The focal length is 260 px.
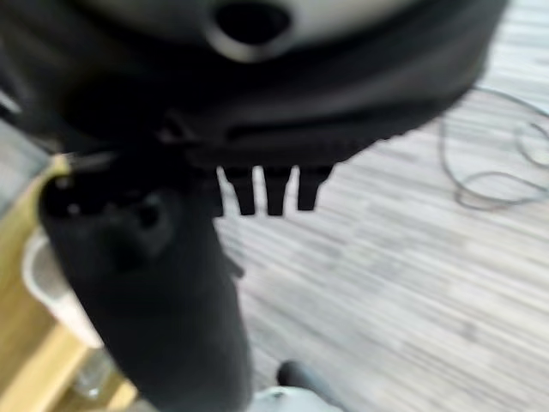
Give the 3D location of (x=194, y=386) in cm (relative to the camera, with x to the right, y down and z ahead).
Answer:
(-2.4, 5.1, 7.6)

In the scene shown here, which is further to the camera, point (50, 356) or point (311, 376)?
point (311, 376)

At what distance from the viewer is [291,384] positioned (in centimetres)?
49.0

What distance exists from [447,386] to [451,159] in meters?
0.478

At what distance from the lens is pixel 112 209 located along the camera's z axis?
0.052 metres

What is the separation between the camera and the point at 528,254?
50.2 cm

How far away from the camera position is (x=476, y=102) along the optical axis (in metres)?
0.651

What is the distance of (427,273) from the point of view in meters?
0.536

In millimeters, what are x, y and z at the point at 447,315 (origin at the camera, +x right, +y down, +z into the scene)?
(330, 197, 497)

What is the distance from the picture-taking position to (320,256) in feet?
1.998

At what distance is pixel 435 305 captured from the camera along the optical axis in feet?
1.668

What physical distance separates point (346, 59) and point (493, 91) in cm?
85.8

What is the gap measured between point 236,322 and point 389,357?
1.745ft

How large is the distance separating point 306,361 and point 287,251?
0.785ft

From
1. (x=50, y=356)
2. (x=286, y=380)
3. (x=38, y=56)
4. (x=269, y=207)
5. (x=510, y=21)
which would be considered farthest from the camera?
(x=510, y=21)

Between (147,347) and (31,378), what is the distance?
488 mm

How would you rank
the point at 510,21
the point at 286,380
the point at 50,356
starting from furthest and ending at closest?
the point at 510,21 > the point at 286,380 > the point at 50,356

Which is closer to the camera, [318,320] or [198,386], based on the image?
[198,386]

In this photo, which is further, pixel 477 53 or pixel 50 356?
pixel 50 356

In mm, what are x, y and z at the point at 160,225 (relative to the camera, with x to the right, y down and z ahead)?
(-24, 3, 54)

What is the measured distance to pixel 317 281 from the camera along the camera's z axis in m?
0.587

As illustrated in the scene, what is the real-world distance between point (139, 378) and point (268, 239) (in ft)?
1.944

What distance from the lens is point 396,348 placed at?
1.624 feet
